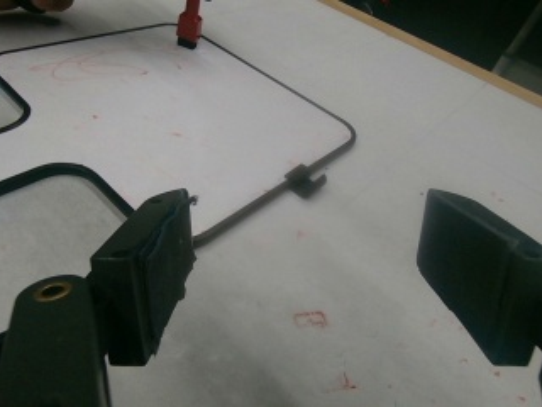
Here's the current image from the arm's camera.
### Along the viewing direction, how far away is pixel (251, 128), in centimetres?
24 cm, roughly.

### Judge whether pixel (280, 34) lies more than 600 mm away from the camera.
Nope

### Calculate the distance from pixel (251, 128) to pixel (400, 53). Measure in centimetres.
They're about 24 cm apart.

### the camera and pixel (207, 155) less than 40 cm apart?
Yep

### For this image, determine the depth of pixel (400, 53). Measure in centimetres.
39 cm or so.

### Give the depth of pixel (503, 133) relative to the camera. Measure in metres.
0.30 m or so.

